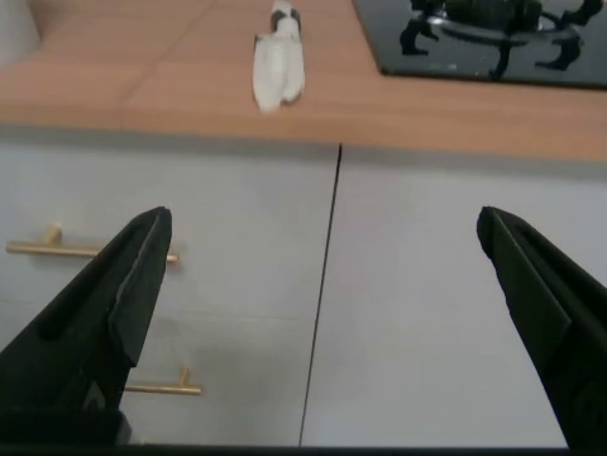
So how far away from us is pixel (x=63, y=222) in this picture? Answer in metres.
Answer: The depth is 0.367 m.
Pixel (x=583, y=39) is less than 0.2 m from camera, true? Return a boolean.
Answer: false
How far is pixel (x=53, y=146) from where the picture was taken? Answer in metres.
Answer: It's 0.311 m away.
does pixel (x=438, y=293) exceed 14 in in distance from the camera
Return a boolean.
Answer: true
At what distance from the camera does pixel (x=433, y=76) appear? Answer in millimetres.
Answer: About 354 mm.
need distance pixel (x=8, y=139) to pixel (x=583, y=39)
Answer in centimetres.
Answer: Estimated: 60.1 cm.
